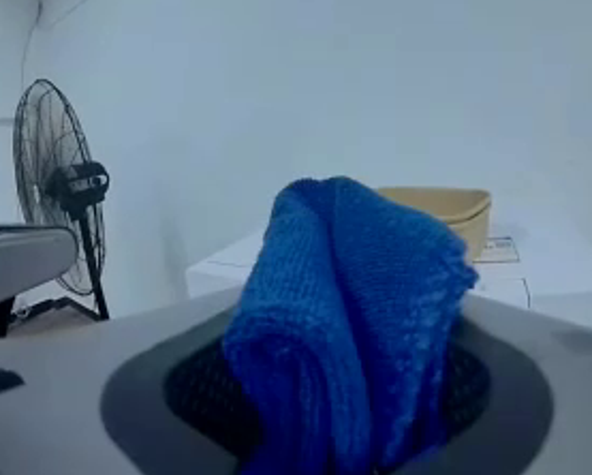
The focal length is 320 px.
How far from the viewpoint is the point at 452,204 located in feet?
1.027

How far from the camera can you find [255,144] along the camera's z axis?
120.9cm

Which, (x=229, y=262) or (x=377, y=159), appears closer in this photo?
(x=229, y=262)

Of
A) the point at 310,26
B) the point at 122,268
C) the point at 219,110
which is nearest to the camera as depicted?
the point at 310,26

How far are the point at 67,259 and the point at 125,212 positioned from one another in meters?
1.760

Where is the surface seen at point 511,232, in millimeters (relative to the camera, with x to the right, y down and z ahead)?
(247, 7, 338)

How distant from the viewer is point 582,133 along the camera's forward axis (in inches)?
27.42

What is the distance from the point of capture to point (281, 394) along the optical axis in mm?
77

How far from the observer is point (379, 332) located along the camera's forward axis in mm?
82

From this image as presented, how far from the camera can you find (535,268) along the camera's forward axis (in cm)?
24.8

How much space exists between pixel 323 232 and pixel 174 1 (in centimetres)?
166.5

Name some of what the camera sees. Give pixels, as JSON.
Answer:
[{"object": "bunched blue knitted cloth", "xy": [343, 309]}]

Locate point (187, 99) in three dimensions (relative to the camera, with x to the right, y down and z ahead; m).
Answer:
(-0.498, -0.582, 1.319)

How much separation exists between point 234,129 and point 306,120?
13.02 inches

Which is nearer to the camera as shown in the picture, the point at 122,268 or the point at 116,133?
the point at 116,133

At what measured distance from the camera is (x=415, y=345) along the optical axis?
7.7 centimetres

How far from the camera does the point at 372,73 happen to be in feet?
3.002

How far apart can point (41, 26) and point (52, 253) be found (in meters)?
3.048
